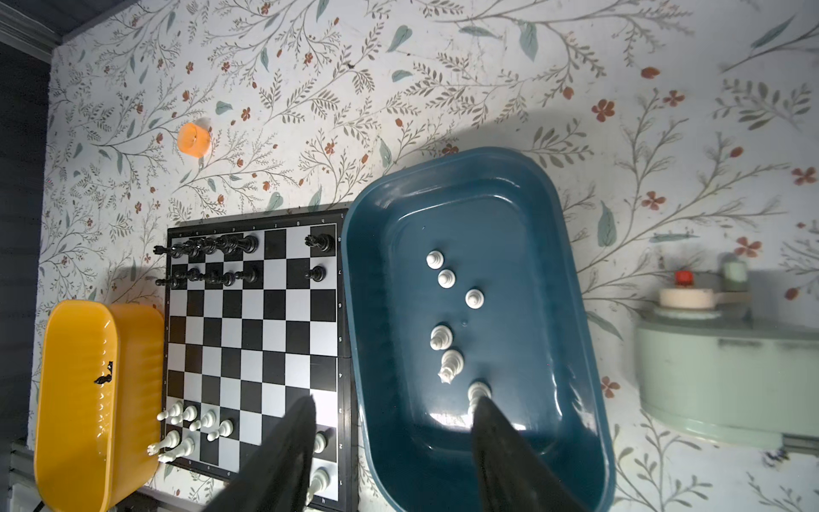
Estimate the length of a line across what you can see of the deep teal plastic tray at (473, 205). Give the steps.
Actual span: about 16.3 cm
Edges: (353, 363), (586, 321)
Span in pixels = sqrt((586 - 353)^2 + (363 - 321)^2) = 237 px
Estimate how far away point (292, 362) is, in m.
0.31
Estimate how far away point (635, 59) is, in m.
0.23
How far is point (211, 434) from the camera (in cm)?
31.3
